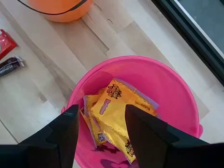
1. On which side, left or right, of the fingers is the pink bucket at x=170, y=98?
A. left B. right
B
